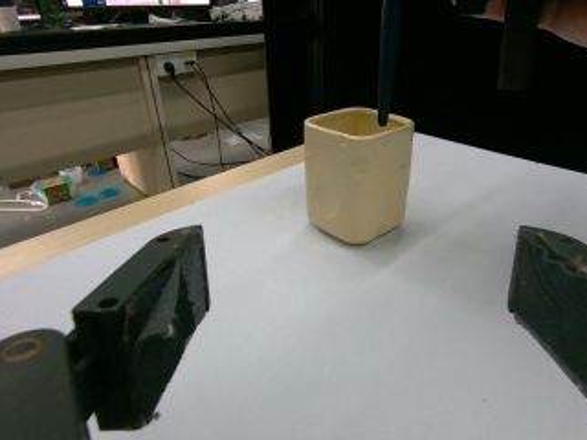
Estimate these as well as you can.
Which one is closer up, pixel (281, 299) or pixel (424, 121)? pixel (281, 299)
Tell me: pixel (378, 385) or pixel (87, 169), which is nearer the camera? pixel (378, 385)
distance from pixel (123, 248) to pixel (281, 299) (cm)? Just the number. 17.5
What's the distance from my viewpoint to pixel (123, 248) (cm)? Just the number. 39.7
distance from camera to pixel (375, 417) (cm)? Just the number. 22.6
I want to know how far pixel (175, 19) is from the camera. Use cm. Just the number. 185.4
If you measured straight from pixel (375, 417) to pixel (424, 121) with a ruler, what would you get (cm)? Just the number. 105.6
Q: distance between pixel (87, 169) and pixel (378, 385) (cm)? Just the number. 242.2
